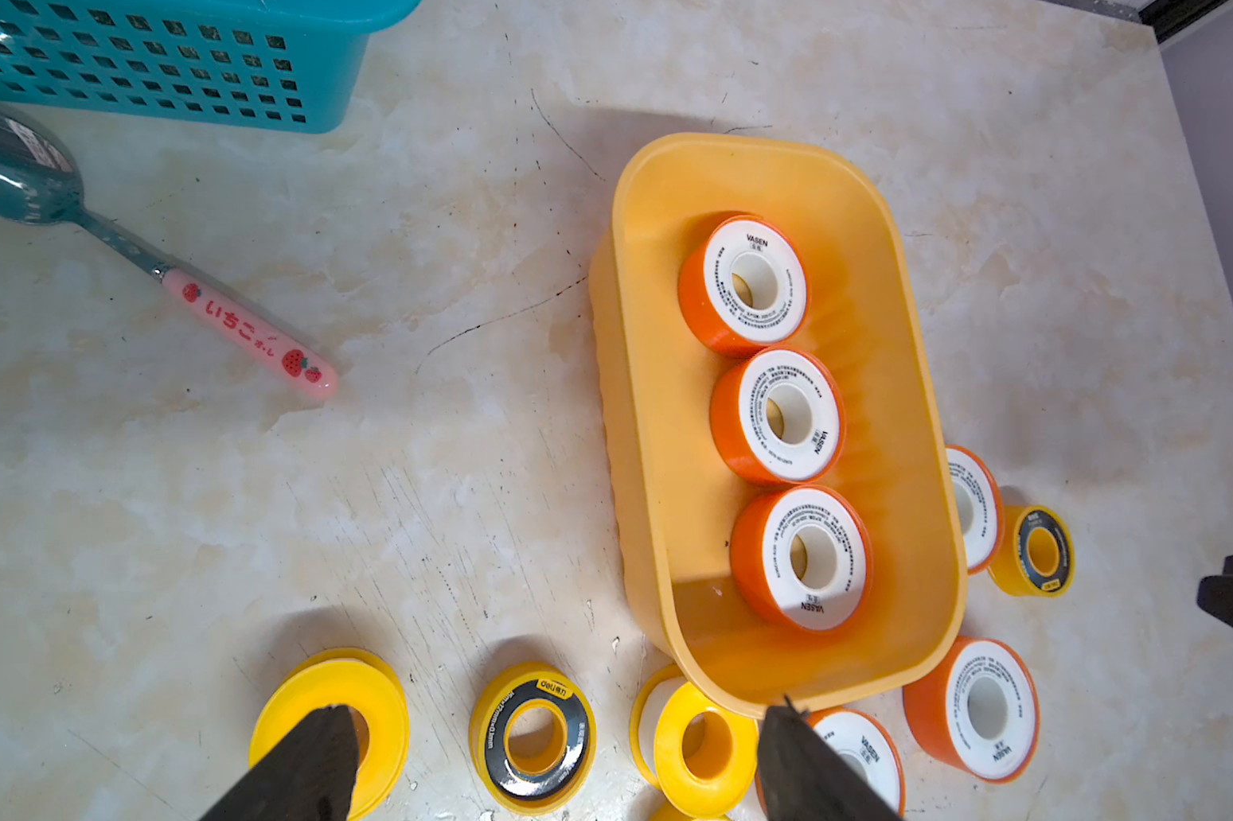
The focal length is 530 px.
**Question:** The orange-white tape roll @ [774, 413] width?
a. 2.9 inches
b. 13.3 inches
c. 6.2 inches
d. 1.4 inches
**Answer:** a

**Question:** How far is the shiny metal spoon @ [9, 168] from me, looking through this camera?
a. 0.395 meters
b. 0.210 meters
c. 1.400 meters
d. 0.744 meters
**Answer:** b

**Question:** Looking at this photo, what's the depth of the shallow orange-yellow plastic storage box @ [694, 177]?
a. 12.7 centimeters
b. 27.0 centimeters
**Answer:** b

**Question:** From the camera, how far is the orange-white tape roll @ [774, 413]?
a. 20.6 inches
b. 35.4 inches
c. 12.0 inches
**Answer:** c

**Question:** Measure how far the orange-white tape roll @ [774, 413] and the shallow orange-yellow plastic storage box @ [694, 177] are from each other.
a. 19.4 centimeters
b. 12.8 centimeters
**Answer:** b

